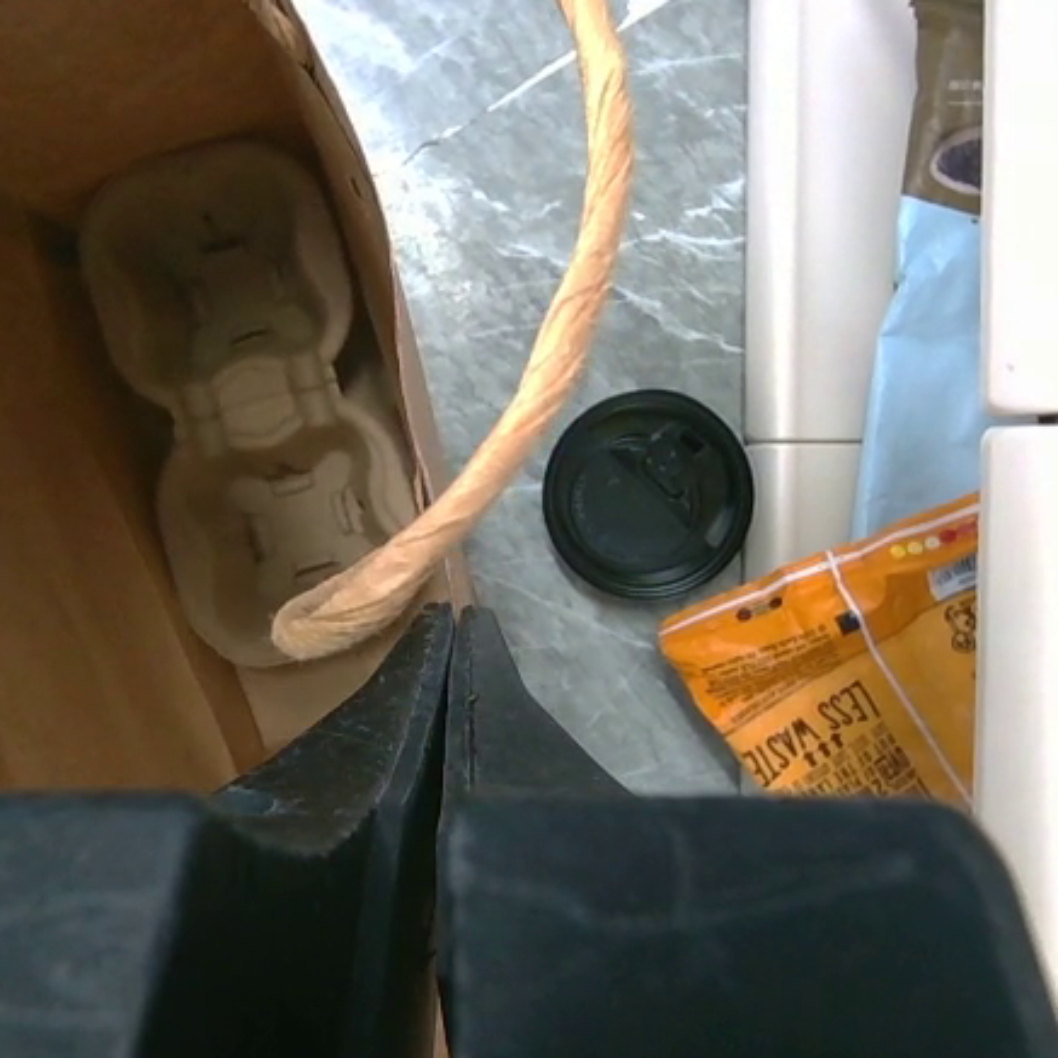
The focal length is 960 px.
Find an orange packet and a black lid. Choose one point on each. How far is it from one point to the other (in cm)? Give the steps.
Orange packet: pixel (829, 669), depth: about 40.0 cm
Black lid: pixel (647, 487), depth: about 42.9 cm
Offset across the image: about 10.5 cm
Depth offset = 42.9 - 40.0 = 2.9 cm
Distance = sqrt(offset across the image^2 + depth offset^2) = sqrt(10.5^2 + 2.9^2) = 10.9 cm
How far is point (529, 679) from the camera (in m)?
0.45
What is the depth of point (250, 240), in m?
0.38
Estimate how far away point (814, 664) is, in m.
0.40
